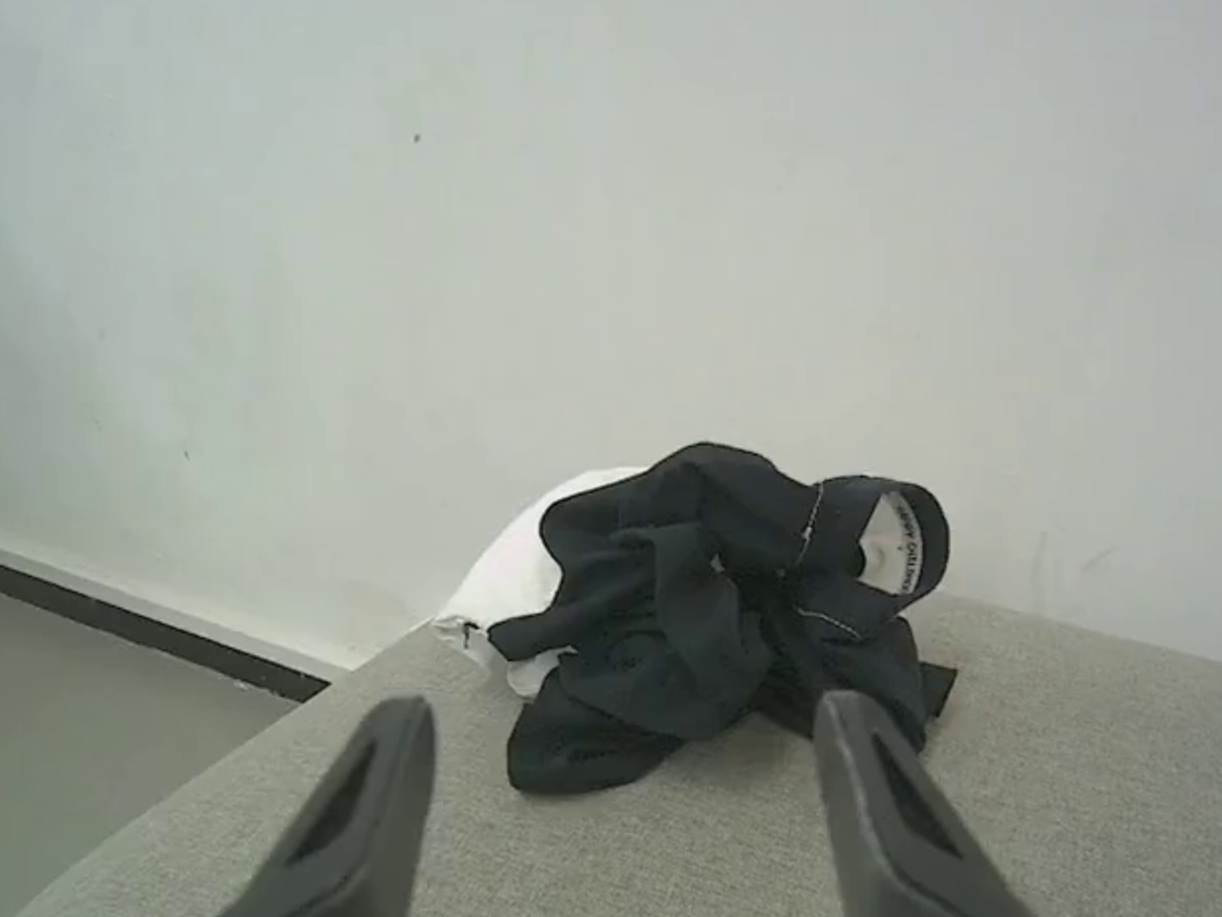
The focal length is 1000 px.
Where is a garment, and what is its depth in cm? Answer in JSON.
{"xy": [719, 608], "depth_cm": 35.3}
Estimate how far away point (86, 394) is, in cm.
105.2
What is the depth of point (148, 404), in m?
1.017
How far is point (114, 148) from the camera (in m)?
0.901
